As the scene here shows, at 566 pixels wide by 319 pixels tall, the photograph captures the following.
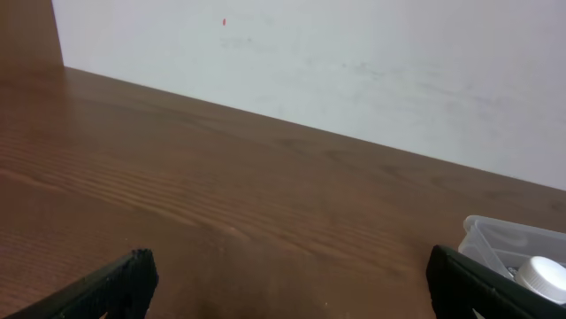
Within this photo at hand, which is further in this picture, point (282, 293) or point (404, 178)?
point (404, 178)

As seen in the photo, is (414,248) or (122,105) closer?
(414,248)

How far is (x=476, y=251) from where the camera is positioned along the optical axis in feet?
0.825

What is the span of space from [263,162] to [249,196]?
8.9 centimetres

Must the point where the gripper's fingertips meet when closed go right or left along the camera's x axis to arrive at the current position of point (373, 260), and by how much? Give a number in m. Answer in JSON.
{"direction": "right", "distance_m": 0.104}

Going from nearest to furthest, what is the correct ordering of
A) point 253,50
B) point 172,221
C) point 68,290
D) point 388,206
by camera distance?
point 68,290
point 172,221
point 388,206
point 253,50

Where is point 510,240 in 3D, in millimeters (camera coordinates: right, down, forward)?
(223, 79, 282)

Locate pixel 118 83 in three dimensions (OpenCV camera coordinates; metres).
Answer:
(-0.361, -0.165, 0.615)

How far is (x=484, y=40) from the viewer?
496 mm

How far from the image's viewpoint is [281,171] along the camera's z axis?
45.6 centimetres

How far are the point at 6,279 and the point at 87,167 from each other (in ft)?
0.542

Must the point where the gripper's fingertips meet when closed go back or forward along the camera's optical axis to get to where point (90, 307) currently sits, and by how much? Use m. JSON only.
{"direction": "back", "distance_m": 0.030}

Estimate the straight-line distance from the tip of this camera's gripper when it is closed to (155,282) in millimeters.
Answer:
44

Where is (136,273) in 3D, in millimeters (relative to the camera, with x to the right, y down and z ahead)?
(-44, 33, 84)

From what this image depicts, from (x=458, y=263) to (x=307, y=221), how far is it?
29.6cm

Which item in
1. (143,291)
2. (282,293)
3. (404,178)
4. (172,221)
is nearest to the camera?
(143,291)

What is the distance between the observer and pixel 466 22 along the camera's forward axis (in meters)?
0.487

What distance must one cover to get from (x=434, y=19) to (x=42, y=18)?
29.27 inches

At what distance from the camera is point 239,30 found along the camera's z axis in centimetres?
54.5

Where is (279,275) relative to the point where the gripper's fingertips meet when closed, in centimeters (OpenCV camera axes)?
(-0.6, 8.4, 19.9)

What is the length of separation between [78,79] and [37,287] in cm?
50.5

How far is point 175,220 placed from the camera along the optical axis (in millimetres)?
325

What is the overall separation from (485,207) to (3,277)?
62.8cm

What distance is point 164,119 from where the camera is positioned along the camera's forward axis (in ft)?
1.714

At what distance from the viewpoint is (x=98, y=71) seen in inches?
24.69

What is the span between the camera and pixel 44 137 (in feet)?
1.327

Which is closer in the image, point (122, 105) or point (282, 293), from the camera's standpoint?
point (282, 293)
